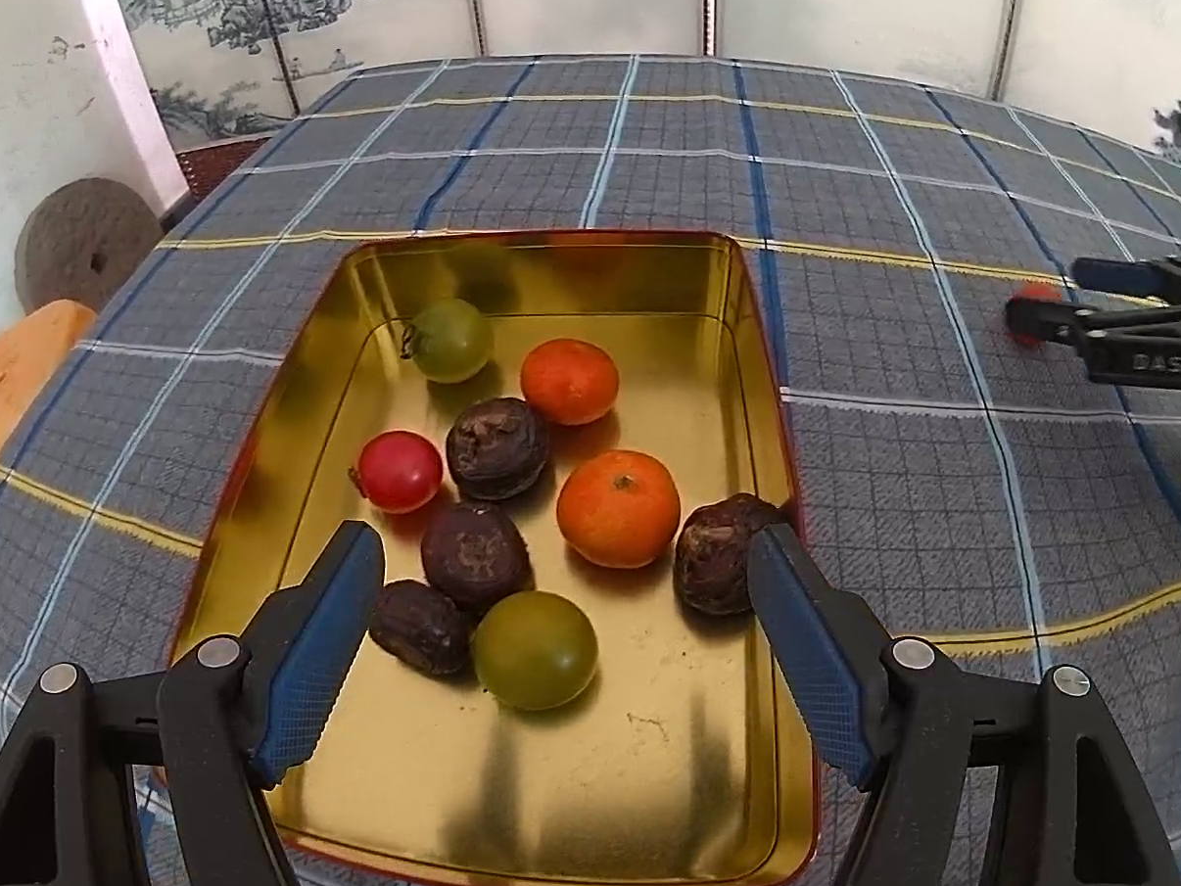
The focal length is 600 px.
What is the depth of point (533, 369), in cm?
22.7
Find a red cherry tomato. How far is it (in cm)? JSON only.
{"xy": [400, 464], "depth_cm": 20.4}
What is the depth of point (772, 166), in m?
0.378
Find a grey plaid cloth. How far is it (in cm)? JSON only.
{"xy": [981, 490], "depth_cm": 19.9}
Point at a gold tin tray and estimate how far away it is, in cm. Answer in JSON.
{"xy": [671, 782], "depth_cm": 14.5}
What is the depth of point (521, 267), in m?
0.264
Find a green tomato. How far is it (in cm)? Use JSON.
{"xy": [536, 645], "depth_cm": 15.1}
